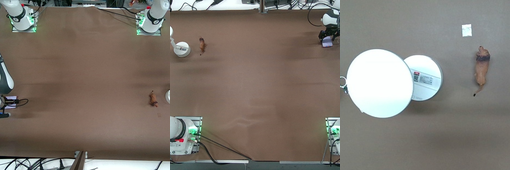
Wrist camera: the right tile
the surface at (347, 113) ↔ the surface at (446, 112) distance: 28.4 cm.
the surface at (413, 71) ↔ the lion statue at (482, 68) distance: 17.6 cm.
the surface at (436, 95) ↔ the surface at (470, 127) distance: 13.0 cm.
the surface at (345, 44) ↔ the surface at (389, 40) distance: 12.1 cm.
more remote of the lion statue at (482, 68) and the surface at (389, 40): The surface at (389, 40).
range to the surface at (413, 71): 55.6 cm.
